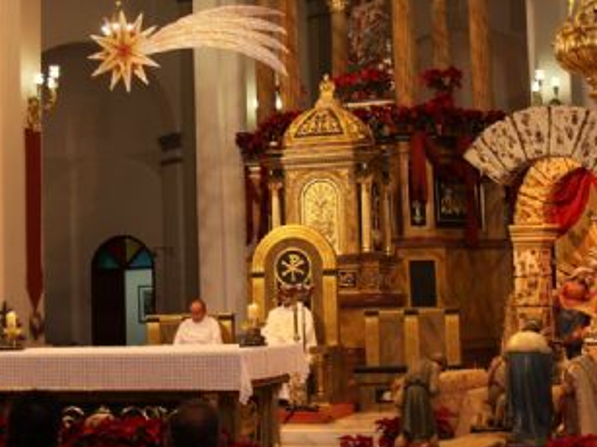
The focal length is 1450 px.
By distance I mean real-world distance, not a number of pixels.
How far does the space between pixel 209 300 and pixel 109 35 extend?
7064 millimetres

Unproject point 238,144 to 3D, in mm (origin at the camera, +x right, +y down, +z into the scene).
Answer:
(-711, -928, 17034)

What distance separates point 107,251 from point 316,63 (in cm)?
464

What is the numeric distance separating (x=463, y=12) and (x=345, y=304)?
836 cm

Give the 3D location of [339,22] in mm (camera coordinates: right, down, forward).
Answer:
(525, -2595, 18661)

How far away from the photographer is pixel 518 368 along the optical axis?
9.81 m

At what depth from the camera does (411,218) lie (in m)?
16.1

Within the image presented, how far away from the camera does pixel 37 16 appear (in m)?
16.2

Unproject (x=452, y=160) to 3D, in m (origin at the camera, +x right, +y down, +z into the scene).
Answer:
(1.73, -0.71, 16.43)

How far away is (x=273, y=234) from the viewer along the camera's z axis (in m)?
15.3

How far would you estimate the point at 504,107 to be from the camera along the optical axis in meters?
21.9

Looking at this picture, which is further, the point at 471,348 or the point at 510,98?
the point at 510,98

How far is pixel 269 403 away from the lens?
1066 cm

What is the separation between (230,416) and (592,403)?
2417 mm

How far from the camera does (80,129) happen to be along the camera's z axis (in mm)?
23742

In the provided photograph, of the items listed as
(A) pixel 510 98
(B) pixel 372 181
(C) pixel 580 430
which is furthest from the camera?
(A) pixel 510 98

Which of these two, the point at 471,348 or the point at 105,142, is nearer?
the point at 471,348

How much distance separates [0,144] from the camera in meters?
15.4

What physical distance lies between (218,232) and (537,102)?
169 inches

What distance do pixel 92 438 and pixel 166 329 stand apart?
217 inches

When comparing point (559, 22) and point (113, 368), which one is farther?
point (559, 22)

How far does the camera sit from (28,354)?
10.3 metres

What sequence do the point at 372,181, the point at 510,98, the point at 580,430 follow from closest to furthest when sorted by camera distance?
the point at 580,430, the point at 372,181, the point at 510,98
